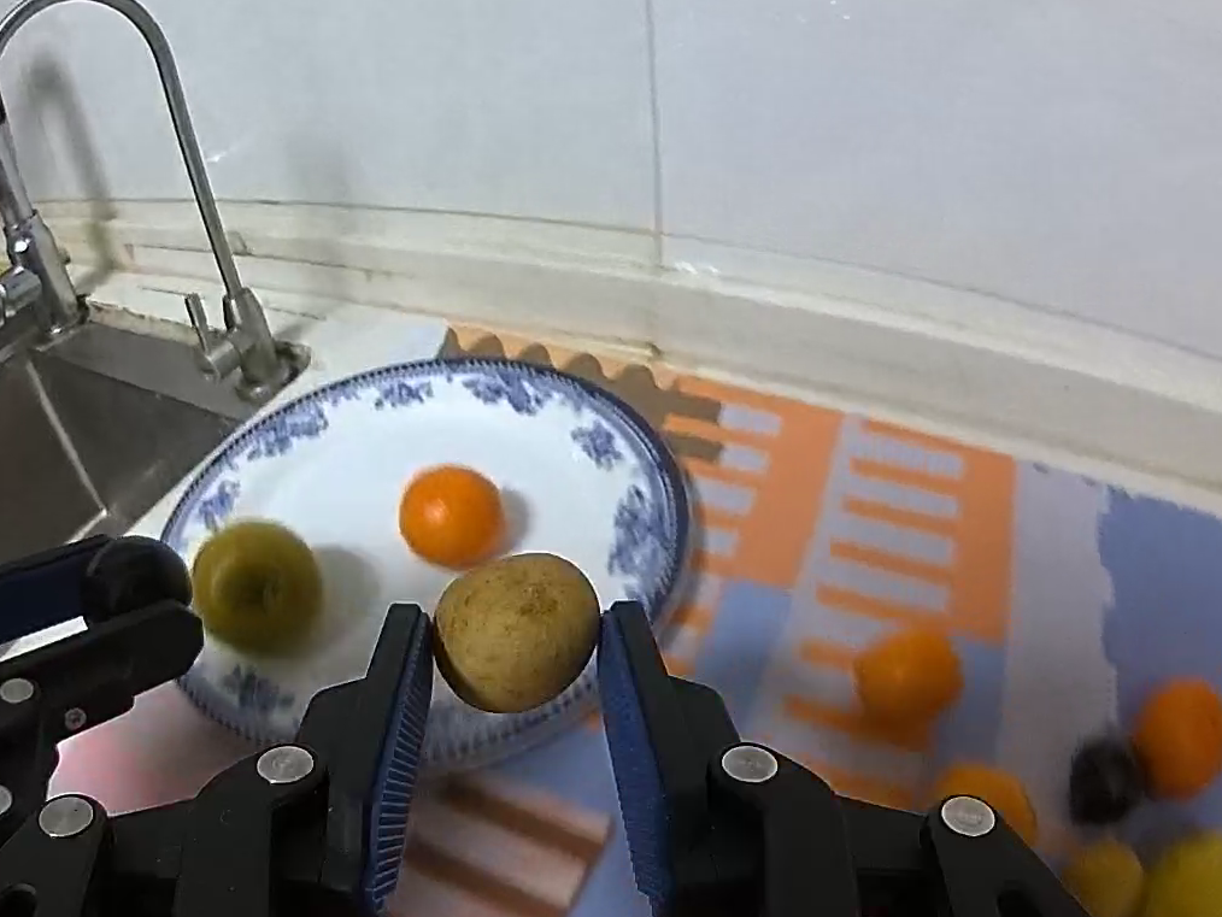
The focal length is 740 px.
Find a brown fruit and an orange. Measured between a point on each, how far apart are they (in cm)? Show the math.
Brown fruit: at (518, 633), depth ≈ 10.8 cm
Orange: at (452, 513), depth ≈ 26.6 cm
Difference in the image plane ≈ 2.3 cm
Depth difference = 26.6 - 10.8 = 15.8 cm
Total distance = sqrt(difference in the image plane^2 + depth difference^2) = sqrt(2.3^2 + 15.8^2) = 16.0 cm
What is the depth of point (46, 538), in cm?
34.5
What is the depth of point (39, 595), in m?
0.14
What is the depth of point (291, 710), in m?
0.23
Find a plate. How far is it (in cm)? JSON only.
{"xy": [623, 464], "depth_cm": 30.4}
